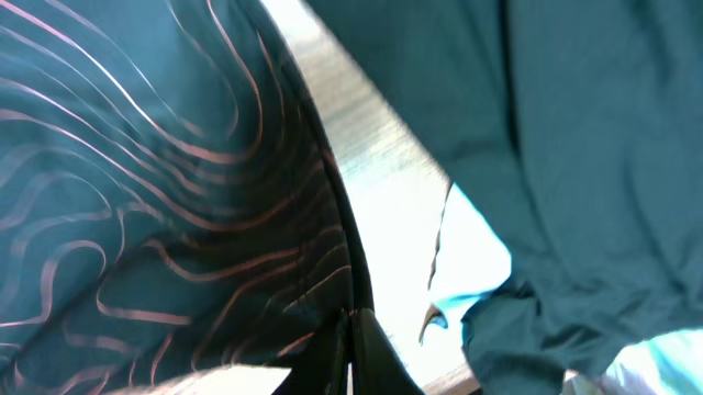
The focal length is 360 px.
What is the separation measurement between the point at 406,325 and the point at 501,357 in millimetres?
94

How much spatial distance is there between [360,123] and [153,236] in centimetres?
14.4

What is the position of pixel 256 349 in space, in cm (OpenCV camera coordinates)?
(-6.1, 10.2, 23.6)

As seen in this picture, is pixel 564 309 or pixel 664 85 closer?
pixel 664 85

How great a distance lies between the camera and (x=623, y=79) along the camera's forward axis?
20.9 centimetres

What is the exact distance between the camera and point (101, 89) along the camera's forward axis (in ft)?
0.591

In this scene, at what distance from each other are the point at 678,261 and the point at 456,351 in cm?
19.1

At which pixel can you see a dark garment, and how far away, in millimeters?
(571, 165), 229 millimeters

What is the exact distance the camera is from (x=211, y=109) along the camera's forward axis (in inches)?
7.56

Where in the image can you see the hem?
(355,255)

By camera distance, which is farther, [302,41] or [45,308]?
[45,308]

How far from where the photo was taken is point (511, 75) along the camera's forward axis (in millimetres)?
194

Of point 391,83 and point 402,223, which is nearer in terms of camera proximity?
point 391,83

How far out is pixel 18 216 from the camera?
0.193 m

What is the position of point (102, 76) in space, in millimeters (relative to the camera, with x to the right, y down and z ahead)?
(-123, -60, 177)

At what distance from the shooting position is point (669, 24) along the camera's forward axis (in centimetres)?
20.0

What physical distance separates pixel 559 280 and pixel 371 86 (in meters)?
0.211

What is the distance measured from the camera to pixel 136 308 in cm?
22.4

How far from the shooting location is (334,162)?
219mm
